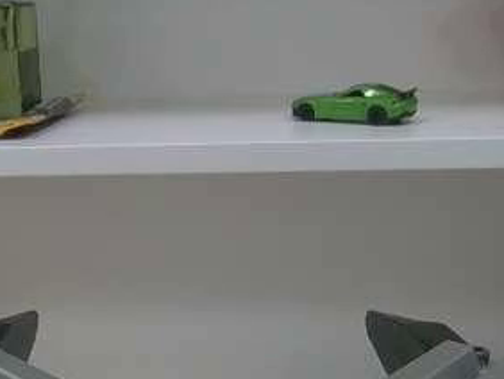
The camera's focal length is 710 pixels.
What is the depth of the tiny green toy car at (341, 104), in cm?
45.3
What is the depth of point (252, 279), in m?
0.675
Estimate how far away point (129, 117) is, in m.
0.531
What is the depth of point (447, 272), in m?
0.659
